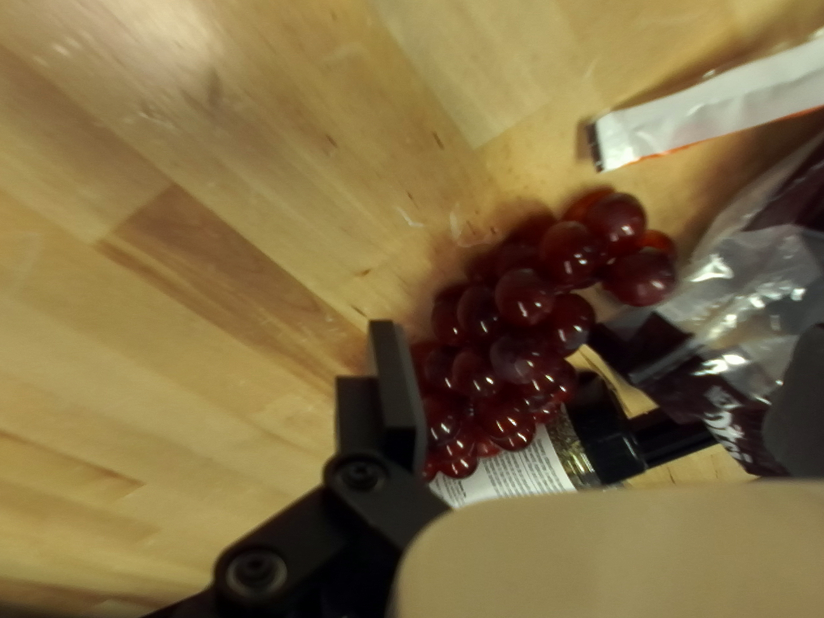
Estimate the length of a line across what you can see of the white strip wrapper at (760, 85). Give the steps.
True size ≈ 1.7 cm
Edge pixels: (753, 62), (772, 120)
Size in pixels = √((772 - 753)² + (120 - 62)²) = 61 px
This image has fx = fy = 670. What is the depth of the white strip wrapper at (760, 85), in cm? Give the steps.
Depth = focal length · true size / size in pixels = 670 · 1.7 / 61 = 18.7 cm
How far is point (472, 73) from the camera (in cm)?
17.5
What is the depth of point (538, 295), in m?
0.205
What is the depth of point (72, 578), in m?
0.408
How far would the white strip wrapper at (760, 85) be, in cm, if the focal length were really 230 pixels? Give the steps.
Depth = focal length · true size / size in pixels = 230 · 1.7 / 61 = 6.4 cm
